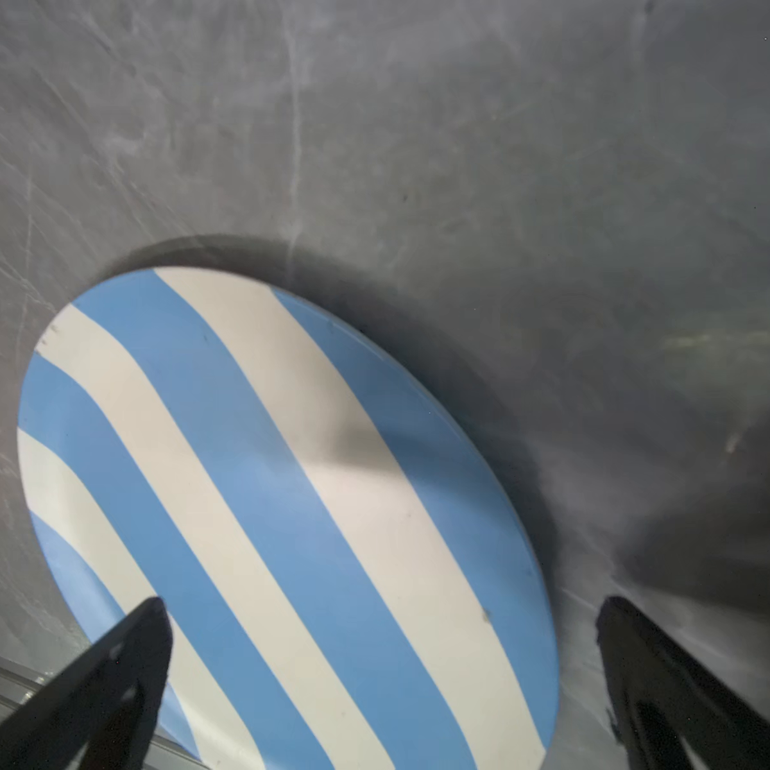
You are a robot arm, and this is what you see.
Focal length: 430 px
The left/right displacement of the blue-and-white striped plate @ (250, 474) relative to the tool tip is 4.3 centimeters left.
